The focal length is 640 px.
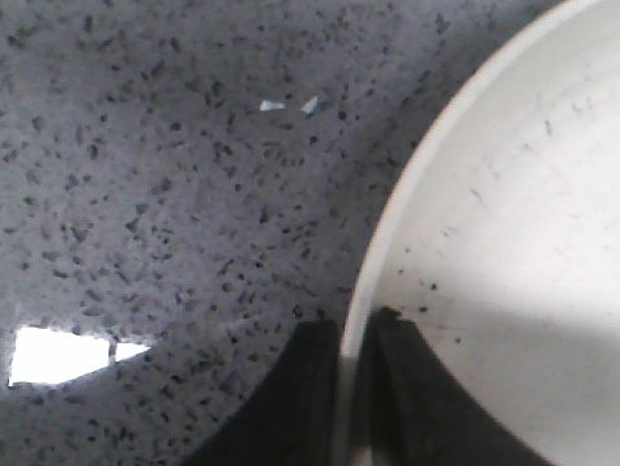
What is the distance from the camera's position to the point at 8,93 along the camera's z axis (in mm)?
130

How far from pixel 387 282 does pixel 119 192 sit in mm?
57

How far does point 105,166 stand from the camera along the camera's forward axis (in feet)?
0.430

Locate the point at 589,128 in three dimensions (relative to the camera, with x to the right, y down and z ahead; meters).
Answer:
(0.060, -0.022, 0.134)

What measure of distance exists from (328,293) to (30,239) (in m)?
0.059

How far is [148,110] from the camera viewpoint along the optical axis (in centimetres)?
13.2

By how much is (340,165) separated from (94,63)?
2.09 inches

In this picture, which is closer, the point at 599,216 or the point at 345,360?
the point at 345,360

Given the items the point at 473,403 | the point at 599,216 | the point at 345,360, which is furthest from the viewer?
the point at 599,216

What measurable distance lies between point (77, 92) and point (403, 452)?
0.095 m

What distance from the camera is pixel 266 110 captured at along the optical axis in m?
0.133

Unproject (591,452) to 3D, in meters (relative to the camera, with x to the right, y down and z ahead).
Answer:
(0.063, 0.049, 0.142)

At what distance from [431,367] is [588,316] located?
0.059 meters

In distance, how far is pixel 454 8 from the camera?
137 mm

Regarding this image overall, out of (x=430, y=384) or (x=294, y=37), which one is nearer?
(x=430, y=384)

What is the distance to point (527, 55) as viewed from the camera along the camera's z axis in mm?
126

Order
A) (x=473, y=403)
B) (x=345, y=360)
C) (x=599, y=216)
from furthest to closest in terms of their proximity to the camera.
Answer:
(x=599, y=216)
(x=345, y=360)
(x=473, y=403)

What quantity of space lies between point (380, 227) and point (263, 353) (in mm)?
36

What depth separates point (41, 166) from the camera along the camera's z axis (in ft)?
0.426

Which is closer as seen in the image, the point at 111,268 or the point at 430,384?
the point at 430,384

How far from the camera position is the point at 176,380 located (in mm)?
132

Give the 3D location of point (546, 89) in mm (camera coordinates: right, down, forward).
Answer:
(49, -30, 130)

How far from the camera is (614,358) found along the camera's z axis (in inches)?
5.53
